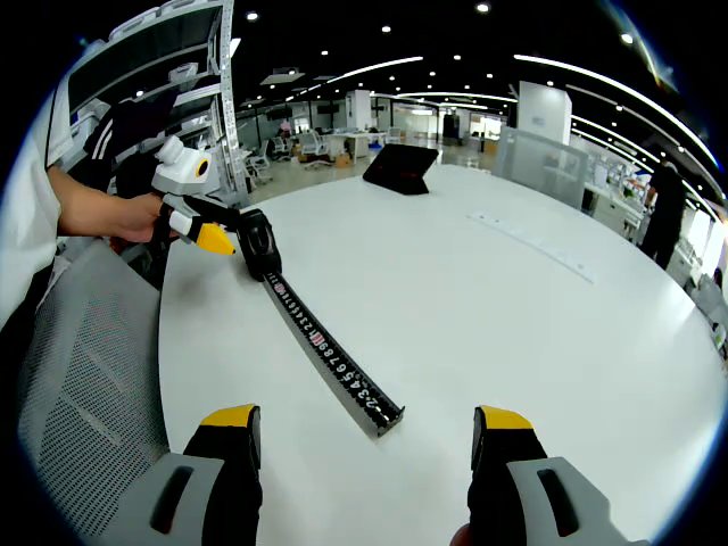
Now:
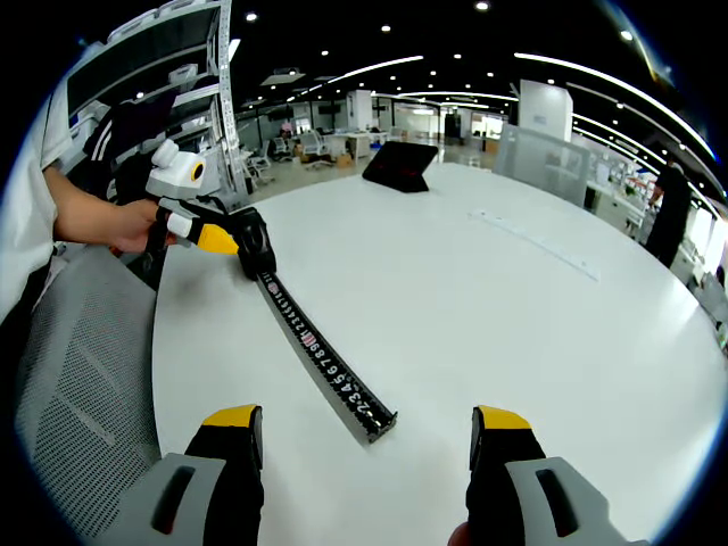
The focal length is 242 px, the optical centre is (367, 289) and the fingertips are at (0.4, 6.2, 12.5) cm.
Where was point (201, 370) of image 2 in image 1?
[208, 369]
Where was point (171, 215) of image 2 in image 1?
[173, 212]
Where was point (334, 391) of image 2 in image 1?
[344, 388]
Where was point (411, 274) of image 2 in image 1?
[413, 275]
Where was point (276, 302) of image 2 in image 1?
[284, 302]
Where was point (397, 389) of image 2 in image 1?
[403, 386]
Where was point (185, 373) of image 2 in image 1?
[191, 373]
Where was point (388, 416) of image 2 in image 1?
[395, 411]
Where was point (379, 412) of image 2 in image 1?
[387, 408]
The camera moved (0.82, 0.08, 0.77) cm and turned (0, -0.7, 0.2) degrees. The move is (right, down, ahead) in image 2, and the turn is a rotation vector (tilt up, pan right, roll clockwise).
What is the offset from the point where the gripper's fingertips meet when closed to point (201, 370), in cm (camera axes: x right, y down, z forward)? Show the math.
Same point in image 1: (208, 369)
Lens distortion: too large to triangulate
Depth by eye ~ 18.7 cm
Right of the camera ~ -16.2 cm
Down from the camera ~ 7.9 cm
Offset = (right, down, depth) - fingertips = (-16.2, 7.9, 18.7) - (0.4, 6.2, 12.5) = (-16.6, 1.7, 6.2) cm
Is that point where the fingertips would close? no
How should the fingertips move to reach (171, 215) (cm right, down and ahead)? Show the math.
Same point in image 1: (173, 212)
Lens distortion: too large to triangulate
Depth by eye ~ 18.2 cm
Right of the camera ~ -20.5 cm
Down from the camera ~ -7.8 cm
Offset = (right, down, depth) - fingertips = (-20.5, -7.8, 18.2) - (0.4, 6.2, 12.5) = (-20.9, -14.0, 5.7) cm
Is that point where the fingertips would close? no
